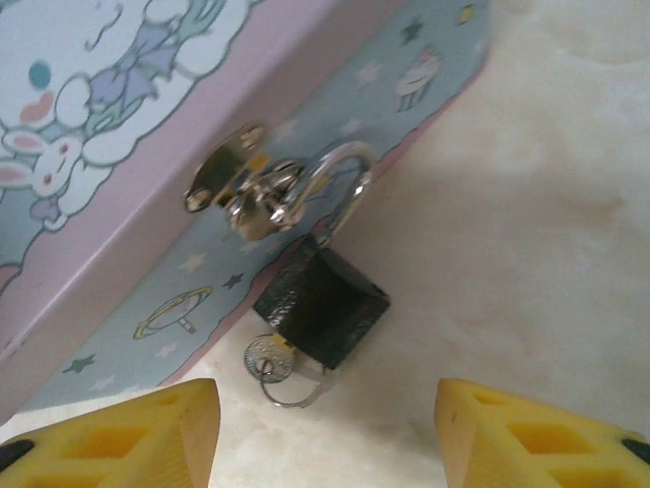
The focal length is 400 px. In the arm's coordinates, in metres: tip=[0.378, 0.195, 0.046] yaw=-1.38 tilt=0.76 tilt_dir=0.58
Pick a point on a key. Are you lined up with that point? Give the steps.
Key: at (266, 357)
Where the gripper would land if it went straight down: (363, 386)
Error right in the picture ≈ -0.033 m
Error up in the picture ≈ 0.008 m
Picture right, in the arm's axes = (cos(yaw), sin(yaw)) = (cos(-1.38), sin(-1.38)) = (0.190, -0.982)
Picture up, in the arm's axes = (-sin(yaw), cos(yaw)) = (0.982, 0.190)
Move = error right × picture right + error up × picture up = -0.033 × (0.190, -0.982) + 0.008 × (0.982, 0.190) = (0.002, 0.034) m
New position = tip + move = (0.378, 0.195) + (0.002, 0.034) = (0.380, 0.229) m
Length of the move = √(0.002² + 0.034²) = 0.034 m
Lined up (within 0.02 m)? 0.034 ≥ 0.02, so no
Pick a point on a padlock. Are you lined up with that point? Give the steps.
Padlock: at (323, 304)
Where the gripper would land if it went straight down: (363, 386)
Error right in the picture ≈ -0.006 m
Error up in the picture ≈ 0.023 m
Picture right, in the arm's axes = (cos(yaw), sin(yaw)) = (cos(-1.38), sin(-1.38)) = (0.190, -0.982)
Picture up, in the arm's axes = (-sin(yaw), cos(yaw)) = (0.982, 0.190)
Move = error right × picture right + error up × picture up = -0.006 × (0.190, -0.982) + 0.023 × (0.982, 0.190) = (0.021, 0.010) m
New position = tip + move = (0.378, 0.195) + (0.021, 0.010) = (0.399, 0.205) m
Length of the move = √(0.021² + 0.010²) = 0.023 m
Lined up (within 0.02 m)? 0.023 ≥ 0.02, so no
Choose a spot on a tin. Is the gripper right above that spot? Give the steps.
Tin: at (112, 92)
Where the gripper would land if it went straight down: (363, 386)
Error right in the picture ≈ -0.027 m
Error up in the picture ≈ 0.058 m
Picture right, in the arm's axes = (cos(yaw), sin(yaw)) = (cos(-1.38), sin(-1.38)) = (0.190, -0.982)
Picture up, in the arm's axes = (-sin(yaw), cos(yaw)) = (0.982, 0.190)
Move = error right × picture right + error up × picture up = -0.027 × (0.190, -0.982) + 0.058 × (0.982, 0.190) = (0.052, 0.038) m
New position = tip + move = (0.378, 0.195) + (0.052, 0.038) = (0.430, 0.233) m
Length of the move = √(0.052² + 0.038²) = 0.064 m
Lined up (within 0.02 m)? 0.064 ≥ 0.02, so no
